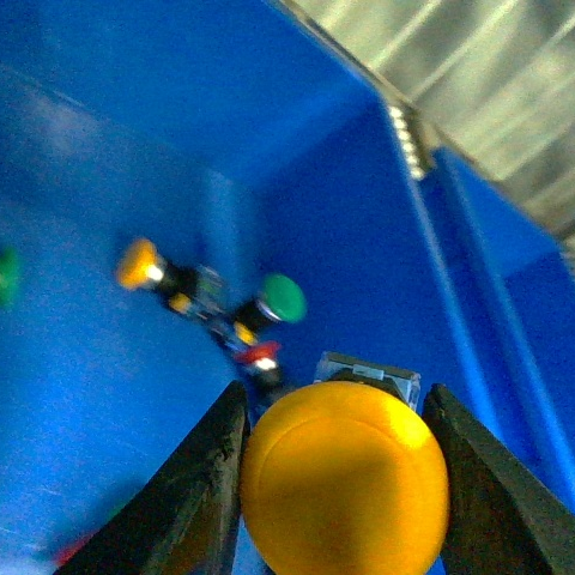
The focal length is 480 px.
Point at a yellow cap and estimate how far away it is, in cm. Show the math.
Position in the image: (346, 488)
Edges: (241, 478), (447, 478)
Size in the image = 447 - 241 = 206 px
Actual size: about 3.4 cm
Distance = focal length * actual size / size in the image = 480 * 3.4 / 206 = 7.9 cm
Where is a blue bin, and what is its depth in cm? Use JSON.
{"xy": [78, 128], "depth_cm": 35.9}
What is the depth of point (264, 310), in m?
0.344
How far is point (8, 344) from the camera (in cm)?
26.0
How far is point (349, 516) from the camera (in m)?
0.077
